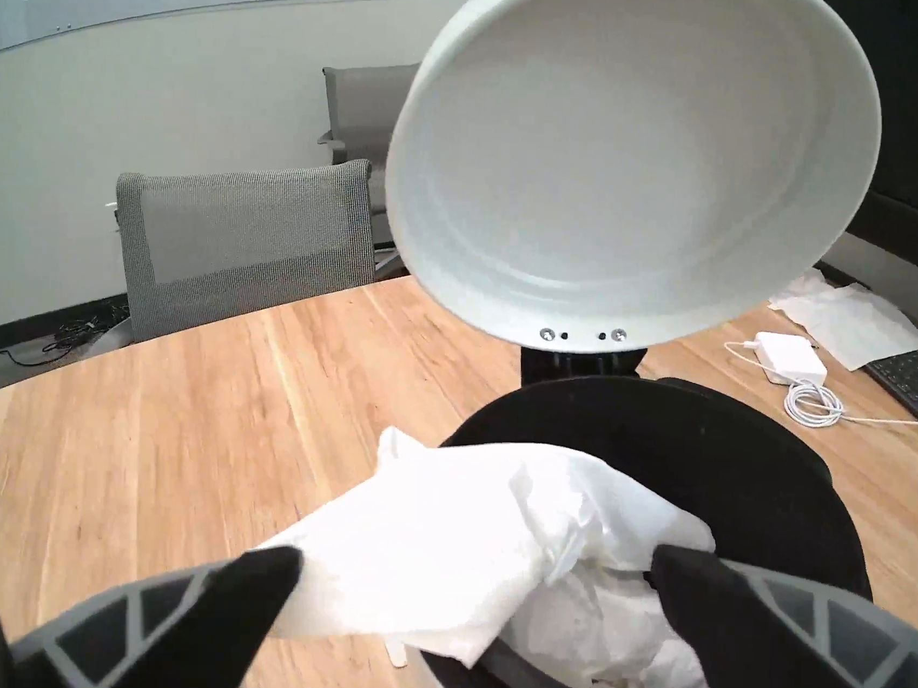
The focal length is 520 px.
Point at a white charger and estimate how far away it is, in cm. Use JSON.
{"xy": [788, 361], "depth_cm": 66.6}
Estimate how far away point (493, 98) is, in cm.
17.3
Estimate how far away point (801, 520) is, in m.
0.192
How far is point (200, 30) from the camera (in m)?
1.784
